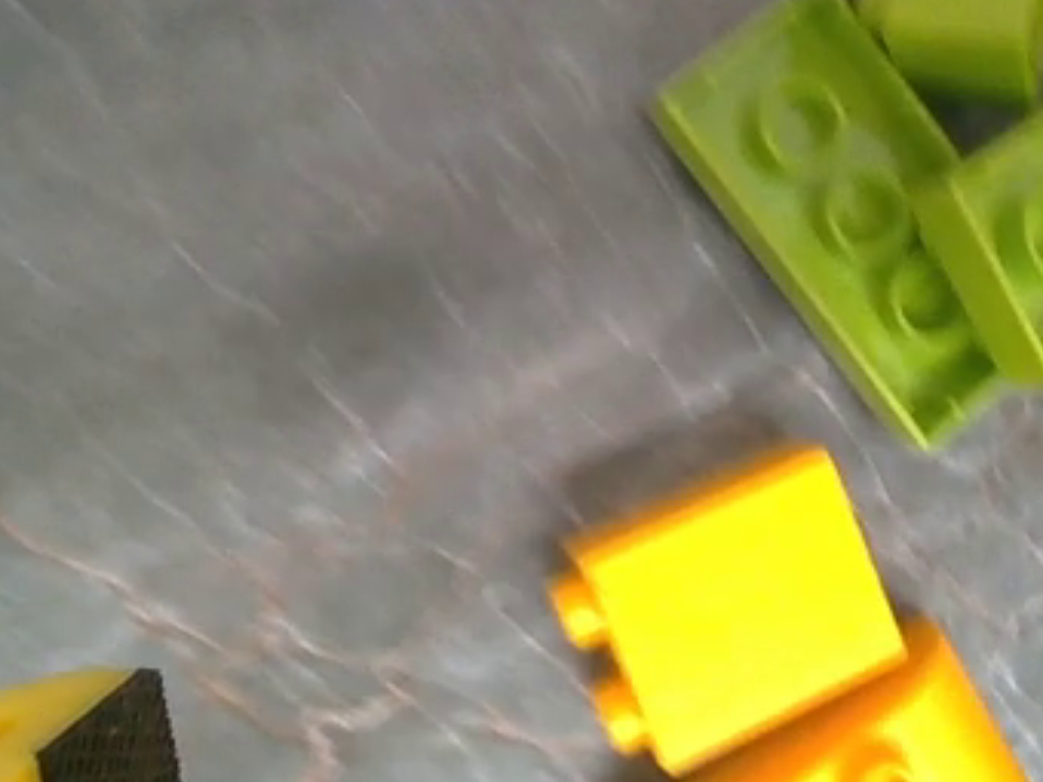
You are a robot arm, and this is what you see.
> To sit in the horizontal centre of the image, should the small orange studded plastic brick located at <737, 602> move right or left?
left
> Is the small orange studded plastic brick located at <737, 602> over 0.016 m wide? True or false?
true
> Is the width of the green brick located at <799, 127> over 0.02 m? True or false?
true
